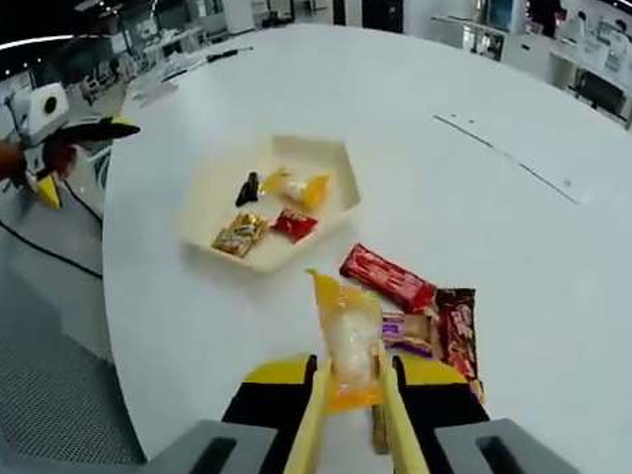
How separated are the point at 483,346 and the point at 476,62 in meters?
0.910

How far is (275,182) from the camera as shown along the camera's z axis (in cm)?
32.4

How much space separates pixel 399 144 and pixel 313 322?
288 mm

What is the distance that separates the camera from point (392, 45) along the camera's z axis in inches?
33.19

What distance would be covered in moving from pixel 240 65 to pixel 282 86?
0.382 metres

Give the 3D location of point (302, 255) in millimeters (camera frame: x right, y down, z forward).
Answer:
(-14, 18, 282)

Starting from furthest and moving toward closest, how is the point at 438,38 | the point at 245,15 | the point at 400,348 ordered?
1. the point at 245,15
2. the point at 438,38
3. the point at 400,348

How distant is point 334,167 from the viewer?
34.7cm

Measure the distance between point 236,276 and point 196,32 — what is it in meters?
5.949

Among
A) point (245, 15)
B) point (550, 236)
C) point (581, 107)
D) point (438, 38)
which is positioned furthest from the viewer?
point (245, 15)

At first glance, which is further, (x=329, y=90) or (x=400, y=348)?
(x=329, y=90)

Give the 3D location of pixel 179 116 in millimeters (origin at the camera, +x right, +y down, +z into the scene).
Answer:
(-343, -288, 599)

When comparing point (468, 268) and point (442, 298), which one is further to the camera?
point (468, 268)

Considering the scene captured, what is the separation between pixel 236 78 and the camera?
72.9 centimetres

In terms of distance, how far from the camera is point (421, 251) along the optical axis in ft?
0.870

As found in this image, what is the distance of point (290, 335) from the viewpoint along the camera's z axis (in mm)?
229

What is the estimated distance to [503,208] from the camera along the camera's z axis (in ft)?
0.937

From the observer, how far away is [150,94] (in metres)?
0.833

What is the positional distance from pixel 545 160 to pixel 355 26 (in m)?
3.251

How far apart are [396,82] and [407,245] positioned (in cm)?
47.6

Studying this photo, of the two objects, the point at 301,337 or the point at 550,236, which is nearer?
the point at 301,337

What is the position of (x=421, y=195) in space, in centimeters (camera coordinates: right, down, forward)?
(12.2, -4.9, 31.5)

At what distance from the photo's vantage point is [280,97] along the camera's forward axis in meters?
0.562
